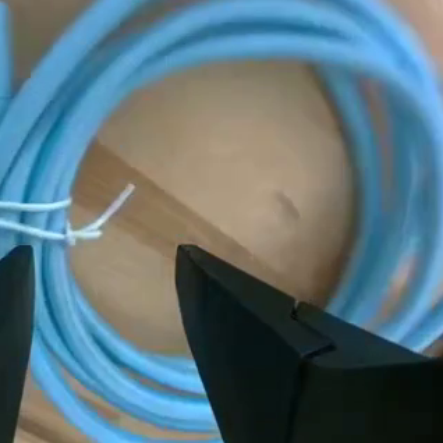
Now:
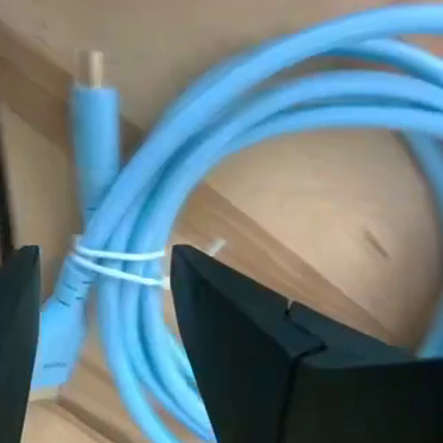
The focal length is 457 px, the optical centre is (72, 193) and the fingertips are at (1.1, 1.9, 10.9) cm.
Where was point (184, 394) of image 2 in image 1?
[105, 371]
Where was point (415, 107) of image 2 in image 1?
[318, 35]
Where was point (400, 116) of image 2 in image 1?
[303, 45]
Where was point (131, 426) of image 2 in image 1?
[57, 418]
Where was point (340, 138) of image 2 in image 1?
[242, 73]
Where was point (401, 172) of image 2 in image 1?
[306, 115]
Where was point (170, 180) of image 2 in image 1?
[70, 120]
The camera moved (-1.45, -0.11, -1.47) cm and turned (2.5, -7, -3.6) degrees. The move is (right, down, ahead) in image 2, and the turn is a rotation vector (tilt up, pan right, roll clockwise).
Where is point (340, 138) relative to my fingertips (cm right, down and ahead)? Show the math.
Same point in image 1: (242, 73)
Lens distortion: too large to triangulate
Estimated depth: about 13.6 cm
Right of the camera = (x - centre x) * depth / focal length = (340 - 72) * 13.6 / 457 = 8.0 cm
Down from the camera = (y - centre y) * depth / focal length = (138 - 193) * 13.6 / 457 = -1.6 cm
From the fingertips = (right, down, depth) - fingertips = (8.0, -1.6, 13.6) - (1.1, 1.9, 10.9) = (6.9, -3.5, 2.7) cm
Is that point where the fingertips would close? no
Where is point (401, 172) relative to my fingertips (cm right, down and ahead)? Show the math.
Same point in image 1: (306, 115)
Lens distortion: too large to triangulate
Estimated depth: about 13.9 cm
Right of the camera: about 10.2 cm
Down from the camera: about -0.7 cm
From the fingertips = (right, down, depth) - fingertips = (10.2, -0.7, 13.9) - (1.1, 1.9, 10.9) = (9.1, -2.6, 3.0) cm
Is that point where the fingertips would close? no
